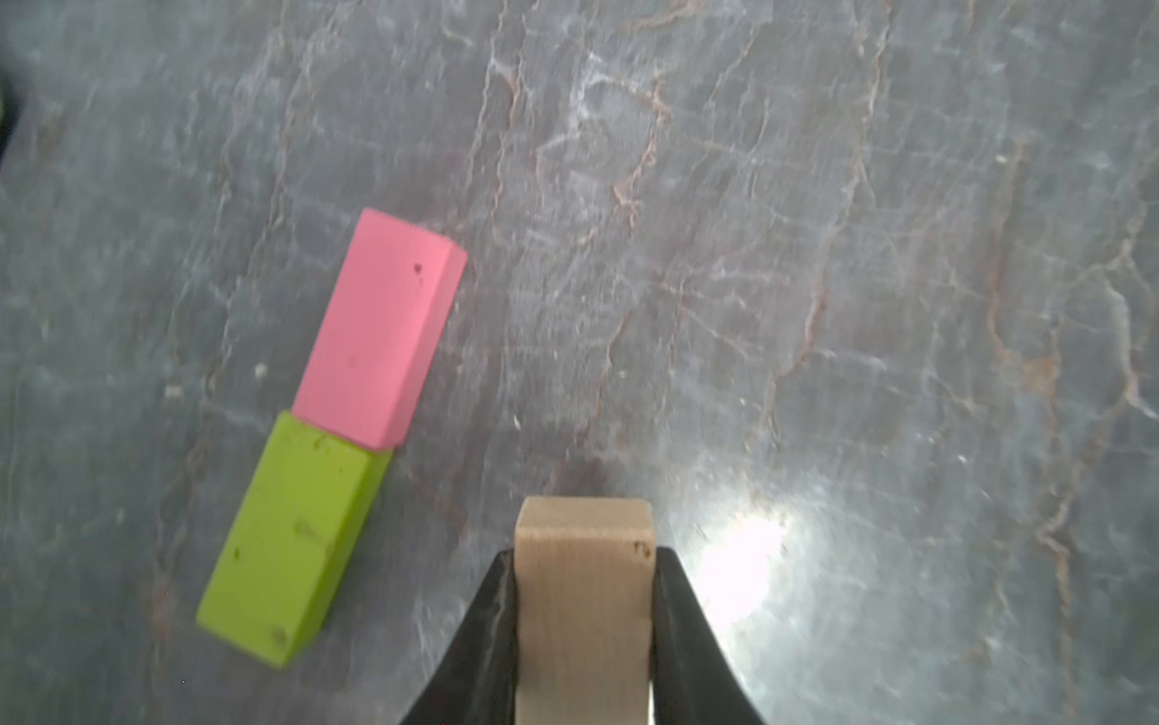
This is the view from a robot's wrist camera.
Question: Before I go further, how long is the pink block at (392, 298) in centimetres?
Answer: approx. 5.9 cm

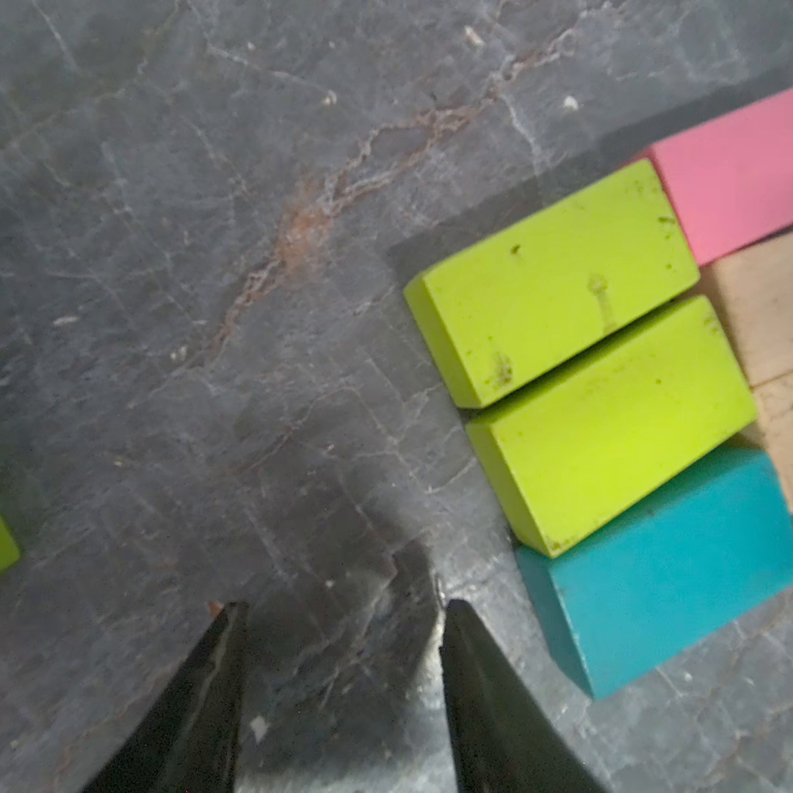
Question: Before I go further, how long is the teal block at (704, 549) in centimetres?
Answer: approx. 6.2 cm

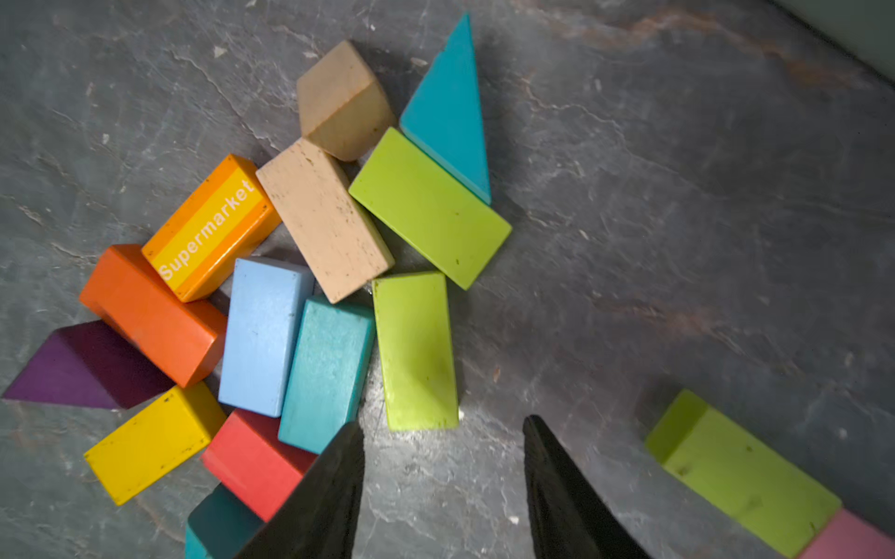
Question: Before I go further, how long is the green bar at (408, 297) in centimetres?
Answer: approx. 6.0 cm

